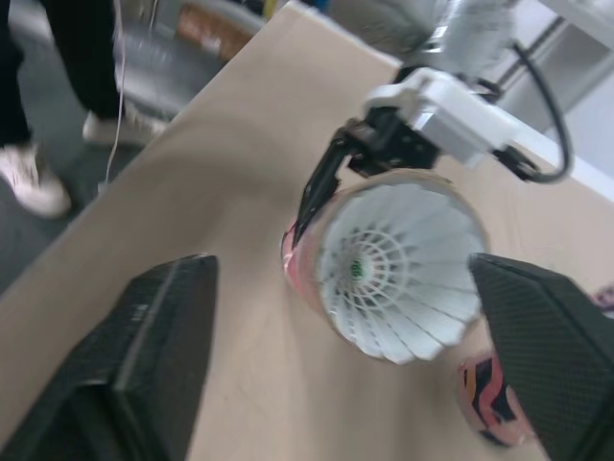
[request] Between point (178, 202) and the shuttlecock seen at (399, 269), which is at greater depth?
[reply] point (178, 202)
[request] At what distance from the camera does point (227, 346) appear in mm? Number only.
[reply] 220
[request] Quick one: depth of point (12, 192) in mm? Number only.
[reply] 1035
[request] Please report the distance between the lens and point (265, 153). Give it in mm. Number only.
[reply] 332
